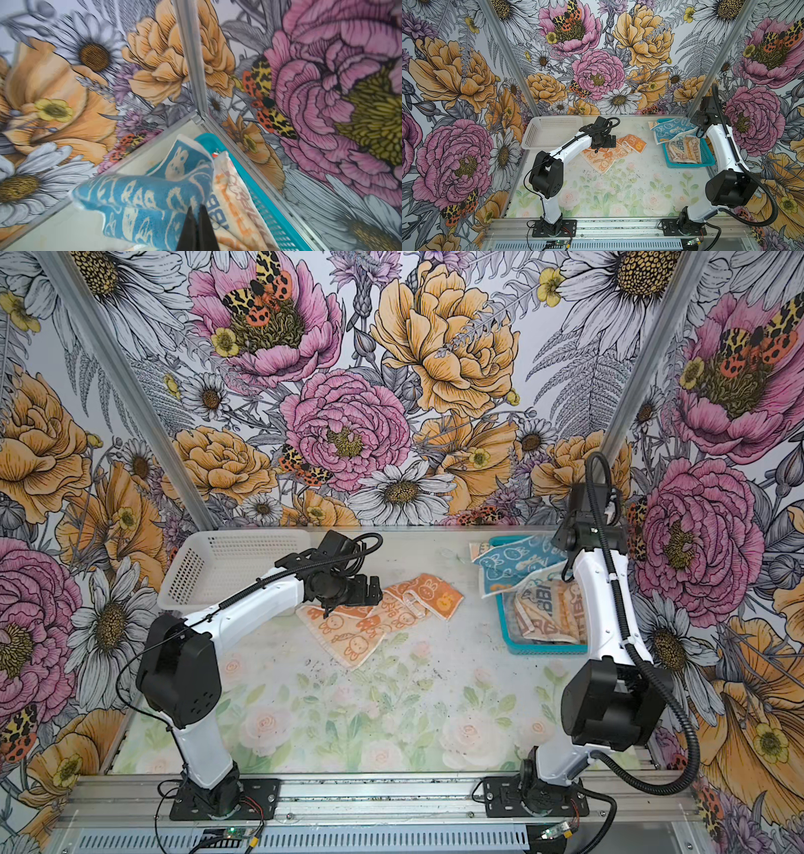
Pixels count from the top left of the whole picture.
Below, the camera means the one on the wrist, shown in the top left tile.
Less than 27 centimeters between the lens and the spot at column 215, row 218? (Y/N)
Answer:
N
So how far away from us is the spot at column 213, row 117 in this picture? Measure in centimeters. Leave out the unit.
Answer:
58.1
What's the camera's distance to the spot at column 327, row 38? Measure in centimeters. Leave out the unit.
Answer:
14.8
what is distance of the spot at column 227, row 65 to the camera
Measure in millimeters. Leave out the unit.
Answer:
316
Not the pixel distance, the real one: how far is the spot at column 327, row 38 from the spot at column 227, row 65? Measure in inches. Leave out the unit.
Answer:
7.4
